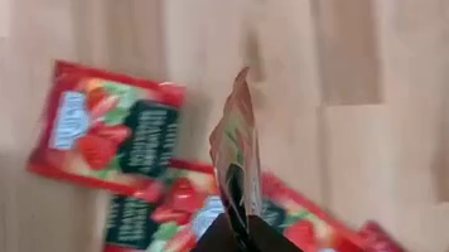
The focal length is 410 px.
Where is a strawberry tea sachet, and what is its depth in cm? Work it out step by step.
Pixel: (107, 141)
Edge pixels: (45, 114), (173, 145)
Apparent size = sqrt((173 - 45)**2 + (145 - 114)**2) = 132 px
True size ~ 7.3 cm
Depth = focal length * true size / apparent size = 410 * 7.3 / 132 = 22.7 cm
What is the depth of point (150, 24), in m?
0.24
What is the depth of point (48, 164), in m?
0.22
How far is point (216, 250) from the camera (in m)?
0.08
